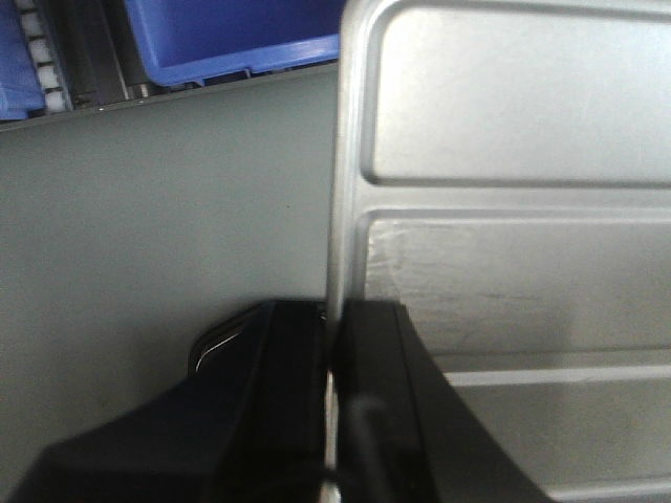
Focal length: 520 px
[request] The point at [662, 52]: how much farther than the point at [319, 433]? Measure in centimetres.
[reply] by 4.2 centimetres
[request] The plain grey-green tabletop at [158, 232] is how far from the camera? Measure in centimetres.
[reply] Roughly 93.6 centimetres.
[request] Is it the case that the point at [353, 304] lies farther from the camera than the point at [275, 110]? Return a boolean.
[reply] false
[request] Give me the direct distance from the point at [662, 52] to the plain grey-green tabletop at [158, 232]. Measure in centimetres.
[reply] I'd say 90.1 centimetres.
[request] For this photo, is the point at [436, 408] or the point at [649, 431] closer to the camera?
[reply] The point at [436, 408] is closer to the camera.
